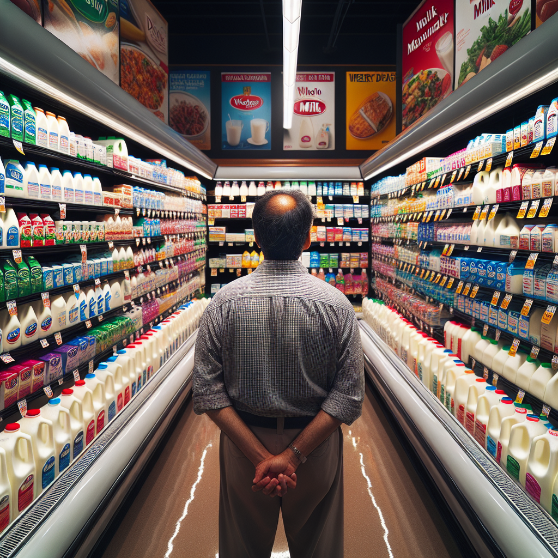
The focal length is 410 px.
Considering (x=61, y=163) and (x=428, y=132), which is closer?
(x=61, y=163)

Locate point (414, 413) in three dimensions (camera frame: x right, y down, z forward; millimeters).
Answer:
(981, 973, 2982)

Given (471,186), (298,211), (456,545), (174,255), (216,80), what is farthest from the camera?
(216,80)

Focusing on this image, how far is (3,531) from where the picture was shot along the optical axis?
171 cm

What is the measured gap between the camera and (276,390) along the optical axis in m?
1.46

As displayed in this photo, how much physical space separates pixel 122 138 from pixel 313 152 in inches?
167

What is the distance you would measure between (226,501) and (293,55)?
12.9 feet

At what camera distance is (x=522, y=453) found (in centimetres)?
201

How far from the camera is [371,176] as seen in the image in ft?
18.8

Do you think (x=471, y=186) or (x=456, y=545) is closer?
(x=456, y=545)

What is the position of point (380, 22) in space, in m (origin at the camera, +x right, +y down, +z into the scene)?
(1.85, -4.69, 7.57)

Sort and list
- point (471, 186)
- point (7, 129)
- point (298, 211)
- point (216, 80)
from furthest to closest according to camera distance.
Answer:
point (216, 80)
point (471, 186)
point (7, 129)
point (298, 211)

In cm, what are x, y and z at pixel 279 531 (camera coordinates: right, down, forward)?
(0, 156, 256)

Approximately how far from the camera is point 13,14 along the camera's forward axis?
164 cm

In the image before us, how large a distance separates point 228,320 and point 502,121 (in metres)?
2.62

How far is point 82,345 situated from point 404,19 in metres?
7.62

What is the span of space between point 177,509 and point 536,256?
105 inches

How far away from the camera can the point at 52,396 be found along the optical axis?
258cm

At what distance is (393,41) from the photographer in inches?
279

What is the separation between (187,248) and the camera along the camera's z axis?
5344 mm

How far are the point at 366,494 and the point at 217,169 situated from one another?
15.9 feet

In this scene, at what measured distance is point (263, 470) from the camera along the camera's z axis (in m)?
1.43
